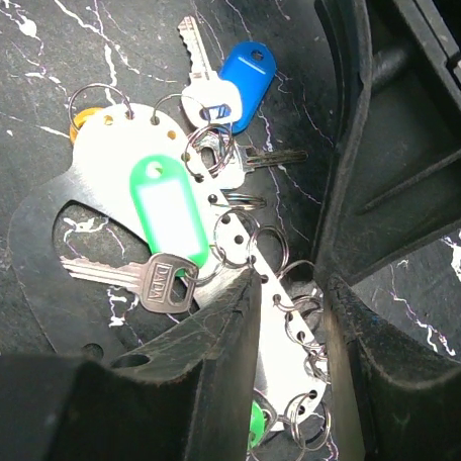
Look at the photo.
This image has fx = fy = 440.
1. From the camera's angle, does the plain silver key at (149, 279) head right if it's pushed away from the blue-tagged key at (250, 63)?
no
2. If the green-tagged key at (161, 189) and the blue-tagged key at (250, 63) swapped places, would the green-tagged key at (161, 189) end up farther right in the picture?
yes
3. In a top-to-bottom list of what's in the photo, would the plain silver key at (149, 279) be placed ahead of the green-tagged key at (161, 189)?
no
